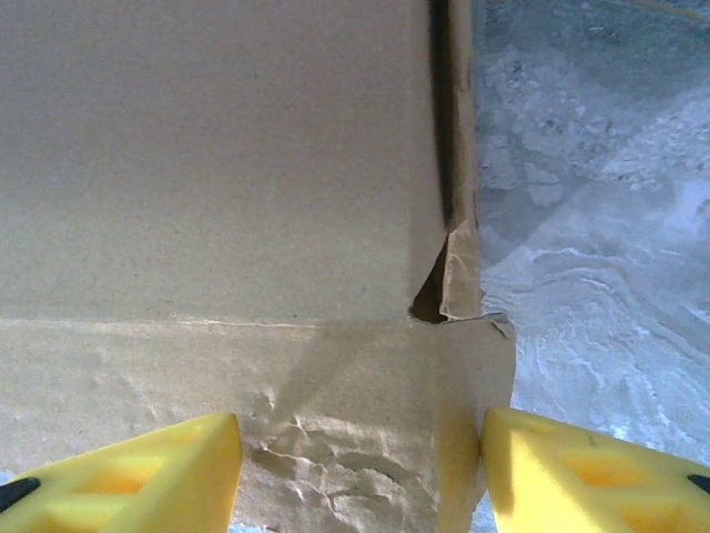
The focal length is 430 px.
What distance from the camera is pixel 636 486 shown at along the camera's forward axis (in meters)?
0.062

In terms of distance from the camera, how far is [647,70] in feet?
0.460

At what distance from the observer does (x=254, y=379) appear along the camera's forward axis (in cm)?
9.6

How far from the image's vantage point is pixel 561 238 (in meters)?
0.157

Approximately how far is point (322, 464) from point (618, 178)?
134 mm

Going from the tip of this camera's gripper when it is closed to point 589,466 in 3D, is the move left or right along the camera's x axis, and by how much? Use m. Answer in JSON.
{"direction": "right", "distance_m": 0.038}

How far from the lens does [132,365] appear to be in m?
0.110

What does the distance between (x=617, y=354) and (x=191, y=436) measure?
14.9 centimetres

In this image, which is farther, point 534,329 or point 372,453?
point 534,329

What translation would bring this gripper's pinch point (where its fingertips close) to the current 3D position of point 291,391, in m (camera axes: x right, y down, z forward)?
(-0.015, -0.009, -0.001)

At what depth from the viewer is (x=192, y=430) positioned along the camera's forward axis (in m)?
0.081

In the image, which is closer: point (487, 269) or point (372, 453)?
point (372, 453)

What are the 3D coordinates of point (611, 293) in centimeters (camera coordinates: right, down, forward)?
(9.2, 1.0, 15.5)

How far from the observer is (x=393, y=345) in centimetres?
8.5

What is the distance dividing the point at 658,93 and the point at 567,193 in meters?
0.041

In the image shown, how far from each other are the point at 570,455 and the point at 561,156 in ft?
0.376

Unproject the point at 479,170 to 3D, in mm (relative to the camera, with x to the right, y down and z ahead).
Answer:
(46, -36, 162)

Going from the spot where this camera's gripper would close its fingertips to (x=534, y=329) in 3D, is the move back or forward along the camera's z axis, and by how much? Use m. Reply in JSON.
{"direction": "forward", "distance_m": 0.073}

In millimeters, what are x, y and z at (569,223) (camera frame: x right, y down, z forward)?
(77, -16, 156)

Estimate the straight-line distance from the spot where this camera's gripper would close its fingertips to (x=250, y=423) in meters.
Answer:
0.025

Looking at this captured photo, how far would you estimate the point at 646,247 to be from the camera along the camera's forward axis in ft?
0.490

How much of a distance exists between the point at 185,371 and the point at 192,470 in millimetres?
38

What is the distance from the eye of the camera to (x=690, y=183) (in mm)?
142

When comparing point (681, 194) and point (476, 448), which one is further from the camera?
point (681, 194)

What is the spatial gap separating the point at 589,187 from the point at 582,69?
4.0cm
